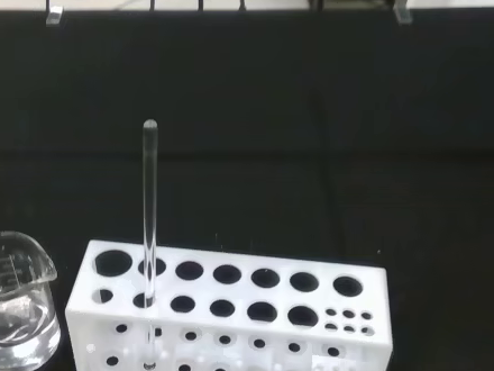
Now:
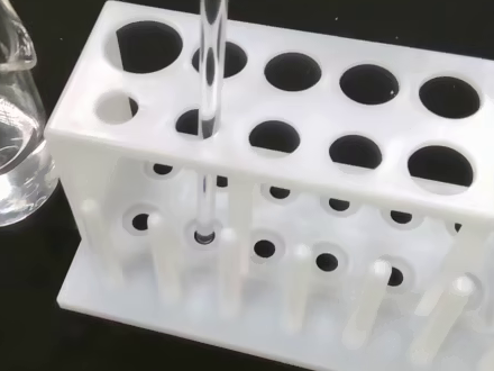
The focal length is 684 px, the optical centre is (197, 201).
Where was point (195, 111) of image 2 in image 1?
[142, 294]
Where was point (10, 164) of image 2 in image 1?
[34, 334]
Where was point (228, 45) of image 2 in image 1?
[156, 259]
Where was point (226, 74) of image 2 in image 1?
[156, 274]
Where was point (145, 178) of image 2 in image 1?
[113, 335]
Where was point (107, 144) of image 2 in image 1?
[99, 314]
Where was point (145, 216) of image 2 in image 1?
[114, 357]
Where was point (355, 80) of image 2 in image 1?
[220, 272]
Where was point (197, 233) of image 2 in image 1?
[145, 364]
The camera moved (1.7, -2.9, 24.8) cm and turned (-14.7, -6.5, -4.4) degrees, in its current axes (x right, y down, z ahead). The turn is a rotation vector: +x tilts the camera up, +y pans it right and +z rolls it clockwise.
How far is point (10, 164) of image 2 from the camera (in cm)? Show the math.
Match in image 1: (34, 334)
Lens distortion: small
Corrected for the turn = (34, 334) rotated by (14.7, 6.5, 4.4) degrees = (114, 146)
Parallax in x = 114 - 10 = 104 px
Pixels from centre = 114 - 197 = -83 px
Depth = (focal length · move right - pixels from centre · move ahead) / parallax = (684 · 1.7 - (-83) · 24.8) / 104 = (1162.8 - (-2058.4)) / 104 = 3221.2 / 104 = 31.0 cm
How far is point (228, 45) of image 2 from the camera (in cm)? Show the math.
Match in image 1: (156, 259)
Lens distortion: small
Corrected for the turn = (156, 259) rotated by (14.7, 6.5, 4.4) degrees = (236, 82)
Parallax in y = 82 - 45 = 37 px
Pixels from centre = 82 - 201 = -119 px
Depth = (focal length · move down - pixels from centre · move ahead) / parallax = (684 · (-2.9) - (-119) · 24.8) / 37 = (-1983.6 - (-2951.2)) / 37 = 967.6 / 37 = 26.2 cm
